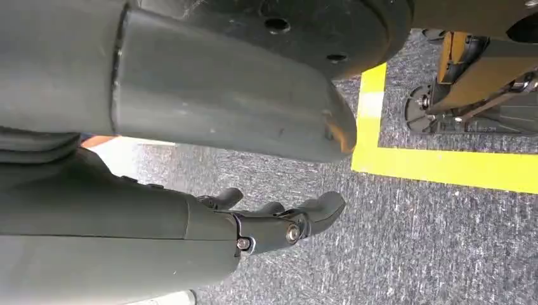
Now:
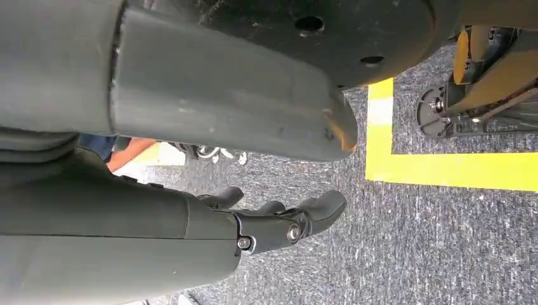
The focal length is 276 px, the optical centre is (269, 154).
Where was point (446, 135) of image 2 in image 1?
[430, 131]
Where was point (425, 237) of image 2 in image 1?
[402, 228]
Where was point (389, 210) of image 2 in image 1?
[371, 201]
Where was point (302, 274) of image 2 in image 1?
[284, 257]
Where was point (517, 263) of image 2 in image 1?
[482, 255]
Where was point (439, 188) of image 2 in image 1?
[419, 182]
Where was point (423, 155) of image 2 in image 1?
[407, 150]
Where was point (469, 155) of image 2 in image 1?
[449, 152]
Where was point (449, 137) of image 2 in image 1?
[433, 134]
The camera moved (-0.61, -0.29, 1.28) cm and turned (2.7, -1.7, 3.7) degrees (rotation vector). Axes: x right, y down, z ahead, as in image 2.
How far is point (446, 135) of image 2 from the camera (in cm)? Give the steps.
Same point in image 1: (430, 131)
Lens distortion: small
Corrected for the turn = (430, 131) rotated by (-2.7, 1.7, -3.7) degrees = (439, 133)
Disparity in x = 439 − 446 = -7 px, too small to triangulate
Depth by eye ≈ 53.5 cm
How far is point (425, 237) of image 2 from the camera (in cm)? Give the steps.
Same point in image 1: (402, 228)
Lens distortion: small
Corrected for the turn = (402, 228) rotated by (-2.7, 1.7, -3.7) degrees = (419, 234)
Disparity in x = 419 − 425 = -6 px, too small to triangulate
Depth by eye ≈ 55.4 cm
